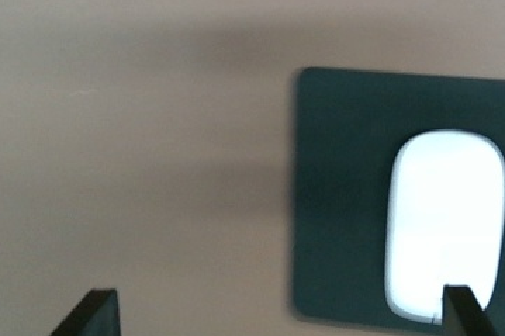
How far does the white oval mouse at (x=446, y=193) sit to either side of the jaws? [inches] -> 3.1 in right, more or less.
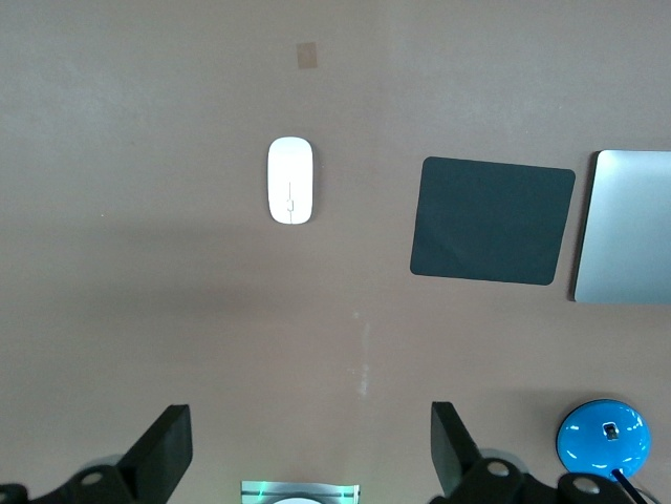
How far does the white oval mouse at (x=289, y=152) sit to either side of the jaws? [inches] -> 2.1 in left, more or less.
